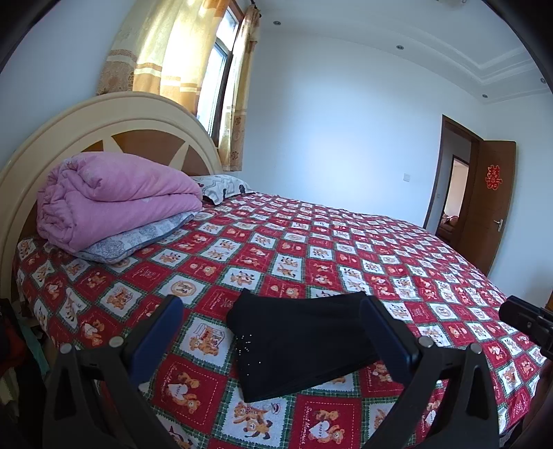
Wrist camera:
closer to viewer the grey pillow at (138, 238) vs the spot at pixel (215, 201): grey pillow at (138, 238)
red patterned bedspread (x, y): (345, 248)
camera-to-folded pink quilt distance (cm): 38.6
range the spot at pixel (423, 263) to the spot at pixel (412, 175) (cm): 199.1
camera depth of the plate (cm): Can't see any plate
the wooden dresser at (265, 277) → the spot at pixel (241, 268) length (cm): Can't see any wooden dresser
